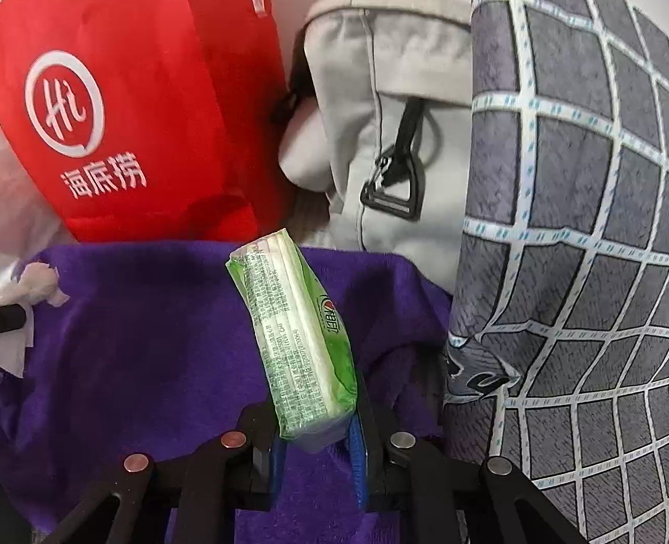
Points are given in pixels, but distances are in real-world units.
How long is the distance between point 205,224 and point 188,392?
11.2 centimetres

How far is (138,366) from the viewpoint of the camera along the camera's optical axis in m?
0.18

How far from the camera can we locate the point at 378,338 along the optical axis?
6.03 inches

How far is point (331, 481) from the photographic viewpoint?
12.9cm

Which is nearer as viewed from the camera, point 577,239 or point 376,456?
point 376,456

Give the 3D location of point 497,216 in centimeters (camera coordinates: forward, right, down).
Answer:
(9.2, 5.2, -1.9)

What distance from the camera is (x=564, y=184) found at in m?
0.08

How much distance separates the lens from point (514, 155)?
83 millimetres

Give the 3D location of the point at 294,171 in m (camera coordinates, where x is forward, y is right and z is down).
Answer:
(0.192, -0.025, -0.063)

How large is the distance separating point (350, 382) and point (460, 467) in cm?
4.0

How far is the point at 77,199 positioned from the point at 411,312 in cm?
26.9

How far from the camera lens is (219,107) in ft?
0.48

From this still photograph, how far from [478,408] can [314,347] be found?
78 millimetres

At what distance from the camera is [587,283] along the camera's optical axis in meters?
0.10

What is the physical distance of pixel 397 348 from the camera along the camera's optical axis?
0.473 ft

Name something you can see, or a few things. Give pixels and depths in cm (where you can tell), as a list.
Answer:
- green tissue pack (296, 329): 9.1 cm
- grey backpack (395, 116): 14.5 cm
- grey checked pillow (596, 256)

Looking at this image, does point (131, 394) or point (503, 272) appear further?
point (131, 394)
